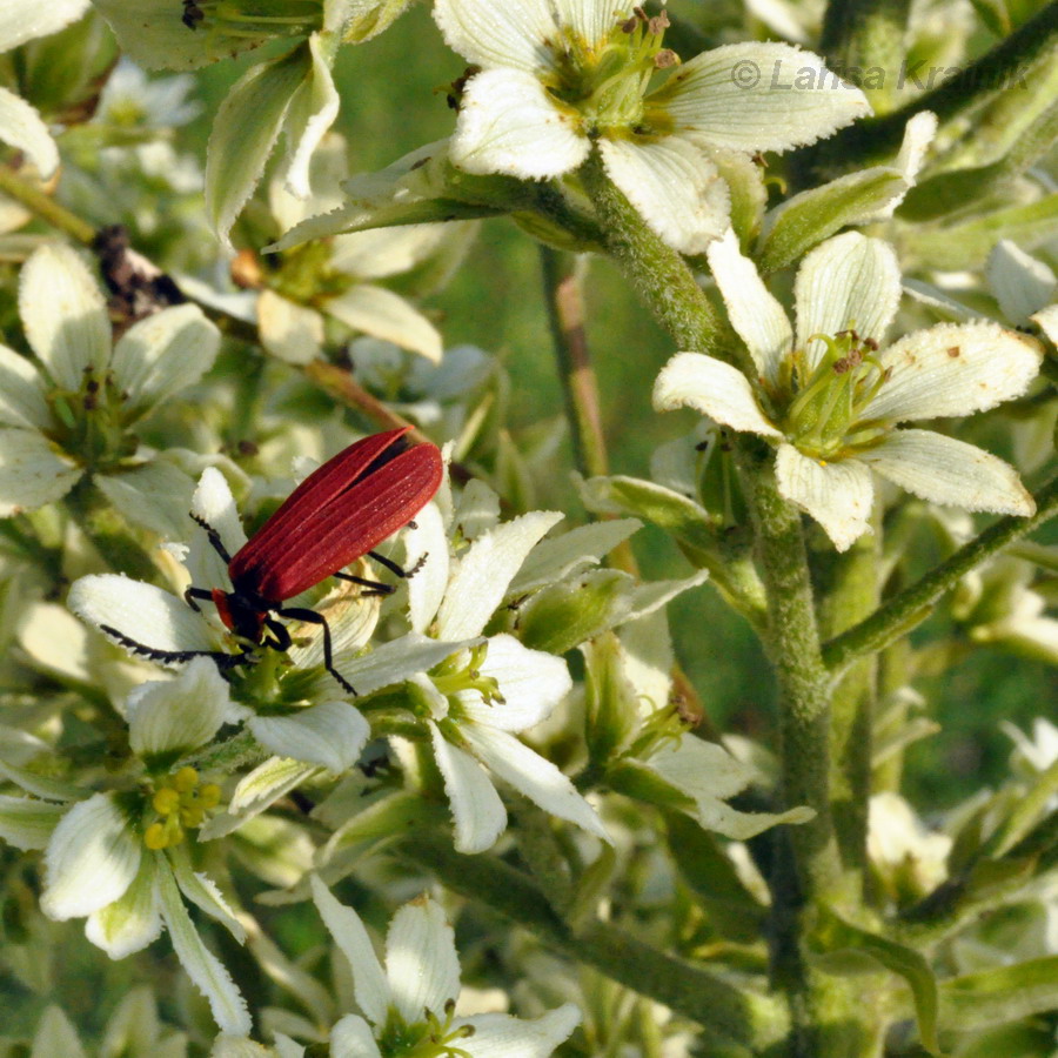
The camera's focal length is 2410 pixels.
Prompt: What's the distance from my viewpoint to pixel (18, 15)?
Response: 103 mm

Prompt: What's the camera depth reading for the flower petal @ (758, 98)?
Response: 93 mm

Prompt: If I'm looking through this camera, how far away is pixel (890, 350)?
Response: 100 mm

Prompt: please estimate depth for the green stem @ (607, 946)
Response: 111 mm

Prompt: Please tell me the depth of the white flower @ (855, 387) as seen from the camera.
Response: 100 mm

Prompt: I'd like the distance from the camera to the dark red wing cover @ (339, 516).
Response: 95 mm

